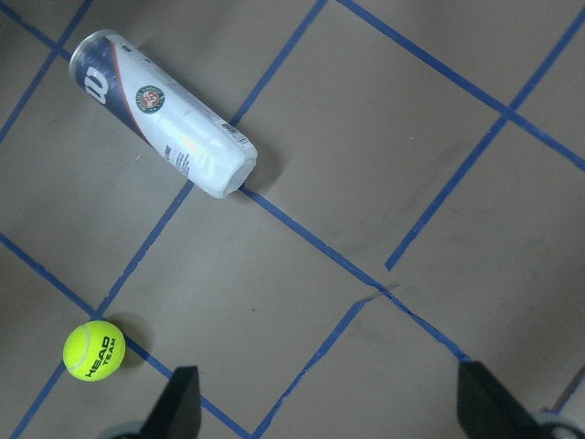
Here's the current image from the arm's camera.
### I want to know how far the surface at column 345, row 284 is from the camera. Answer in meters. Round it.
approximately 0.49 meters

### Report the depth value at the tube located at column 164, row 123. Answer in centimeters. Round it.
approximately 43 centimeters

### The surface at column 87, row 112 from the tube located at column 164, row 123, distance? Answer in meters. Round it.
approximately 0.16 meters

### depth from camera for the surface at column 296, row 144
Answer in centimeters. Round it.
approximately 49 centimeters

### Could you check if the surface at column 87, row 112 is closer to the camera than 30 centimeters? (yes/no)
no

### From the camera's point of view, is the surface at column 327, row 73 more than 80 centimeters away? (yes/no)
no

